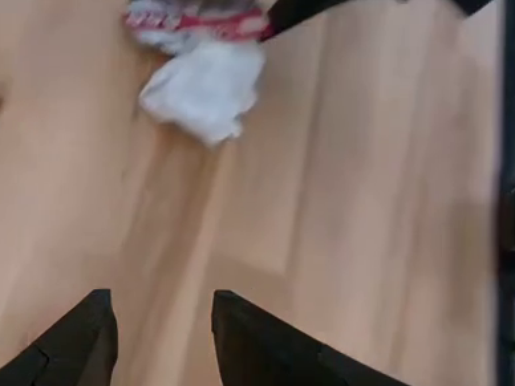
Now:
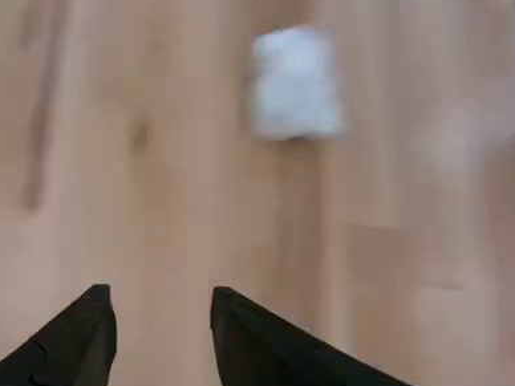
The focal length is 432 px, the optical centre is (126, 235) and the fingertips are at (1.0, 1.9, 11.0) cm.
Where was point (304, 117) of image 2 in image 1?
[208, 126]
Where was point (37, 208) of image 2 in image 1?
out of view
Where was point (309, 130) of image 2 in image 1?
[207, 136]
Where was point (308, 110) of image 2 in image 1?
[215, 121]
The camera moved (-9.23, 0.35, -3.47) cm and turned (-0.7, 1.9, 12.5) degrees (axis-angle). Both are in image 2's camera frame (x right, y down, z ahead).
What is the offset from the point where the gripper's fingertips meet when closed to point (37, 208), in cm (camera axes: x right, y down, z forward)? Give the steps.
Match in image 1: out of view, so can't triangulate
Depth ≈ 22.3 cm
Right of the camera = (x - centre x) · depth / focal length = (37 - 126) · 22.3 / 432 = -4.6 cm
Down from the camera = (y - centre y) · depth / focal length = (208 - 235) · 22.3 / 432 = -1.4 cm
Offset = (right, down, depth) - fingertips = (-4.6, -1.4, 22.3) - (1.0, 1.9, 11.0) = (-5.6, -3.3, 11.3) cm
Between the fingers? no
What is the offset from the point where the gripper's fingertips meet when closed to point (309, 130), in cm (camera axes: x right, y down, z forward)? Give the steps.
Match in image 1: (207, 136)
Lens distortion: small
Corrected for the turn = (207, 136) rotated by (0.7, -1.9, -12.5) degrees = (169, 117)
Disparity in x = 169 - 309 = -140 px
Pixels from centre = 169 - 126 = 43 px
Depth = (focal length · move right - pixels from centre · move ahead) / disparity = (432 · (-9.23) - 43 · (-3.47)) / (-140) = (-3987.36 - (-149.21)) / (-140) = -3838.15 / (-140) = 27.4 cm
Right of the camera = (x - centre x) · depth / focal length = (309 - 126) · 27.4 / 432 = 11.6 cm
Down from the camera = (y - centre y) · depth / focal length = (130 - 235) · 27.4 / 432 = -6.7 cm
Offset = (right, down, depth) - fingertips = (11.6, -6.7, 27.4) - (1.0, 1.9, 11.0) = (10.6, -8.6, 16.4) cm
Between the fingers? no
